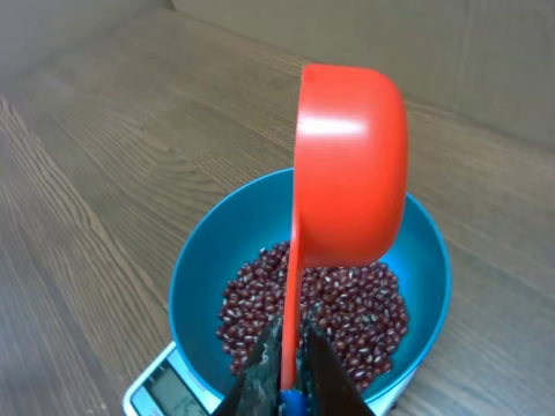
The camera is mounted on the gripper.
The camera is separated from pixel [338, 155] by 8 centimeters.
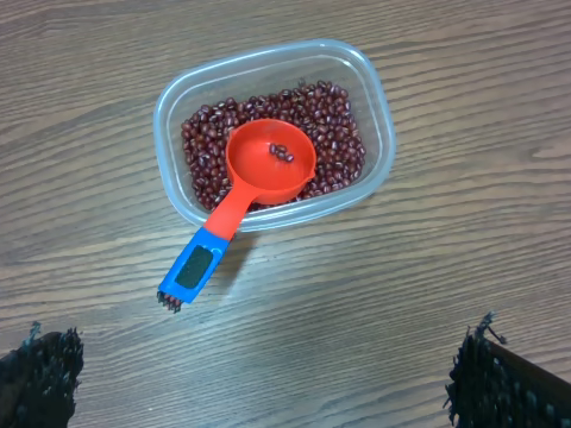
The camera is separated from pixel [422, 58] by 34 centimeters.
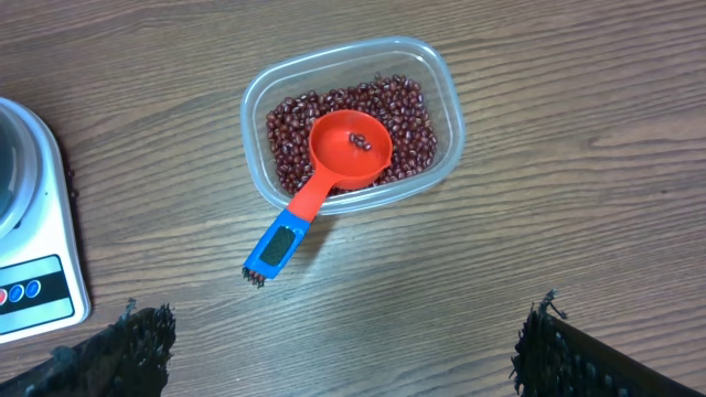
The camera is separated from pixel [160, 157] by 33 centimeters.
